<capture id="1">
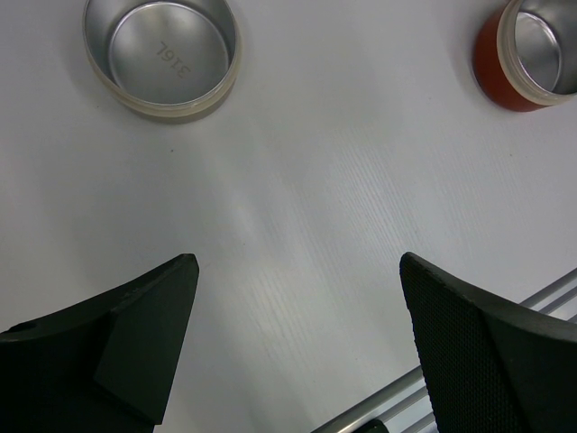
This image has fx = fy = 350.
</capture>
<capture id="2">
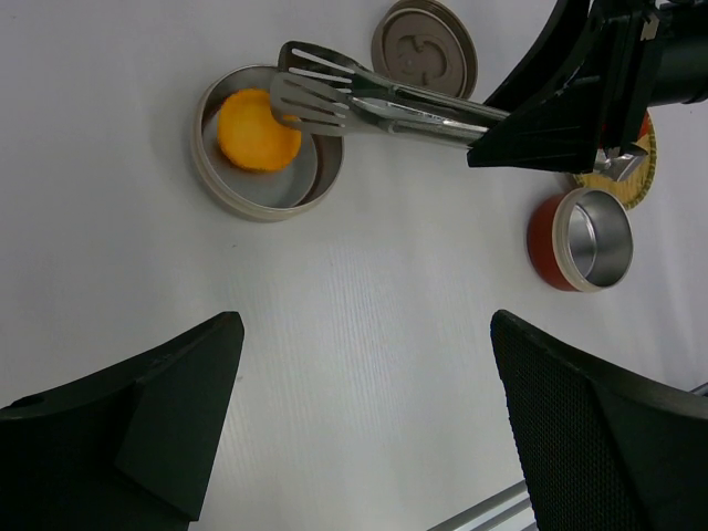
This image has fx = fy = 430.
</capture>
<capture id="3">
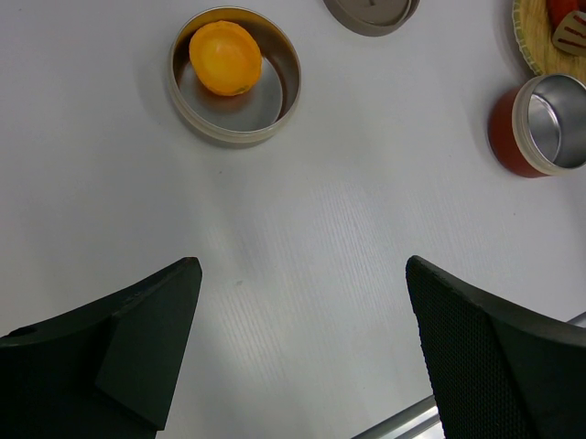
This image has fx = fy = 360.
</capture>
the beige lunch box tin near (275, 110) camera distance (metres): 0.354
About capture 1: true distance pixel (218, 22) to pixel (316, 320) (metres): 0.286
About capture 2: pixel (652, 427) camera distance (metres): 0.064
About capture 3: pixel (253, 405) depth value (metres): 0.339
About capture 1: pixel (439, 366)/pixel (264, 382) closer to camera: pixel (439, 366)
